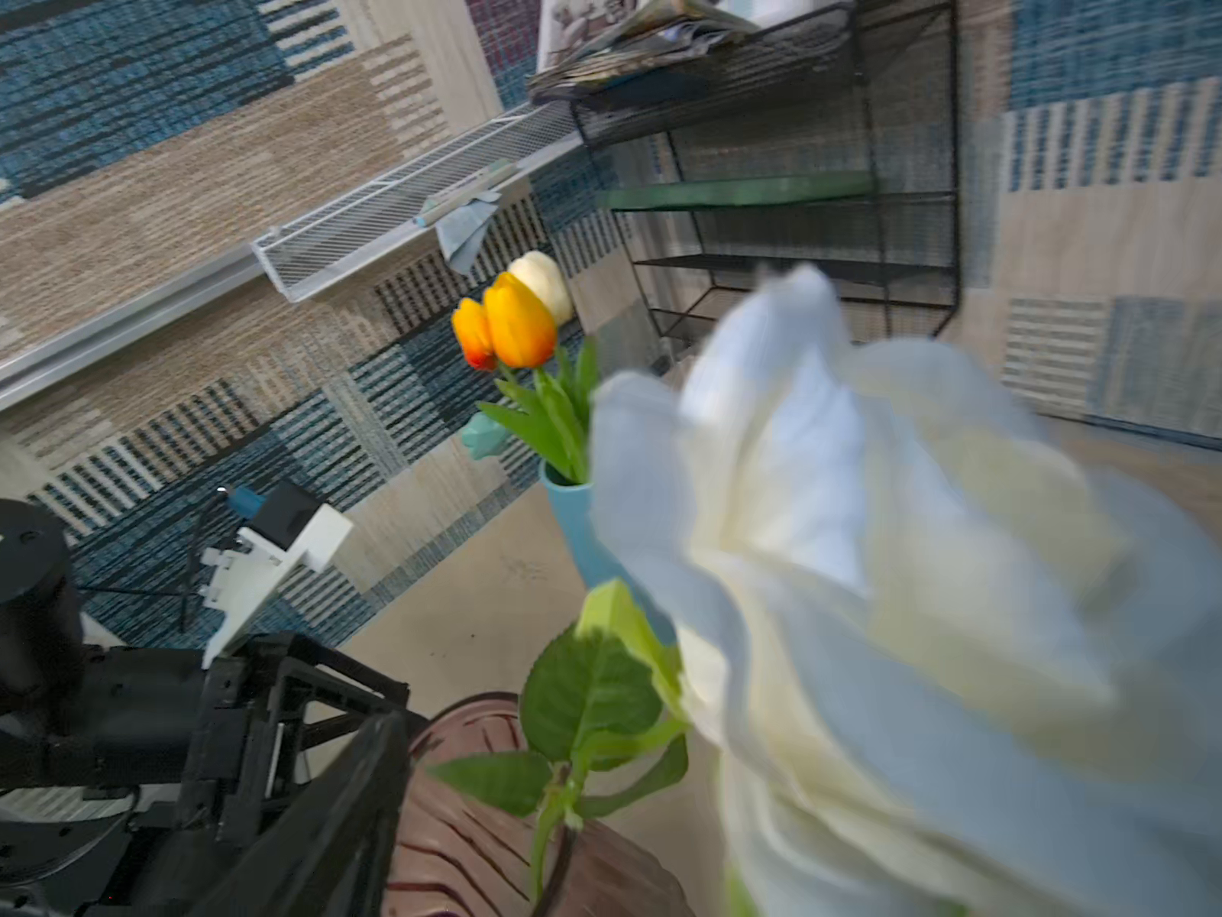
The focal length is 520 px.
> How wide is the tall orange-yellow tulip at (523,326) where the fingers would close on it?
0.032m
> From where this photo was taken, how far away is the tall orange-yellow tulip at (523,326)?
0.264m
